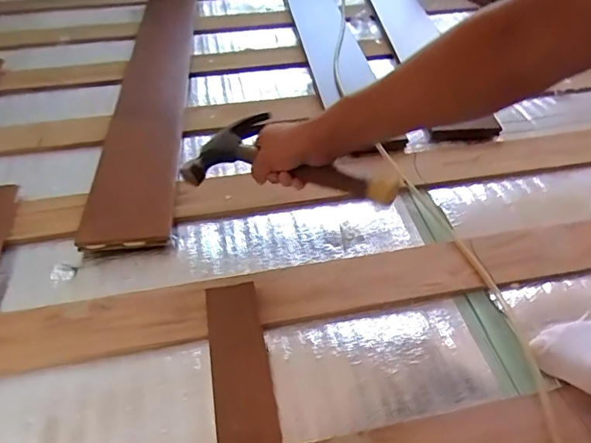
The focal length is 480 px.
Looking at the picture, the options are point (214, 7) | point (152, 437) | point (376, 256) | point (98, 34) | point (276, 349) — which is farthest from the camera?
point (214, 7)

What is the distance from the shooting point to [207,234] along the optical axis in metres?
0.680

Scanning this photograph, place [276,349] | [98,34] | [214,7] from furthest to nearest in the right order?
[214,7]
[98,34]
[276,349]

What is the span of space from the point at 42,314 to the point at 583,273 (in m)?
0.684

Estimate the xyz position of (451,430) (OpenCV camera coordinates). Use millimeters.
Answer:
(156, 209, 476)

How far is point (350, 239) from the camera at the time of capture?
2.189ft

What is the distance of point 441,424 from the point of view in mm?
482

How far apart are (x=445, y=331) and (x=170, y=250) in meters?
0.372

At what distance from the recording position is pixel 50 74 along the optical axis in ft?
3.126

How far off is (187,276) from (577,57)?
19.13 inches

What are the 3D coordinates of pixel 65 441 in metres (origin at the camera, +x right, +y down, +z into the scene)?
(-0.230, 0.220, 0.476)

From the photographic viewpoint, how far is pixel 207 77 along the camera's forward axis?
0.981m

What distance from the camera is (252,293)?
0.590 meters

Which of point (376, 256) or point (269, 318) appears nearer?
point (269, 318)

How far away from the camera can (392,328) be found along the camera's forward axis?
0.566 meters

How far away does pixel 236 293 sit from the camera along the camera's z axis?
1.925 ft

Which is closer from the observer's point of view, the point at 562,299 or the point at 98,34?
the point at 562,299

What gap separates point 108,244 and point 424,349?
42.7 centimetres

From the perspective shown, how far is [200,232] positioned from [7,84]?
1.959 feet

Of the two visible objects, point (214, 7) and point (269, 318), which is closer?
point (269, 318)

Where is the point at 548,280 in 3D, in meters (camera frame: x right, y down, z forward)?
(0.326, 0.076, 0.613)

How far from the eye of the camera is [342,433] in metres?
0.479

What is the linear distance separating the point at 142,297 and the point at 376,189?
32.0cm
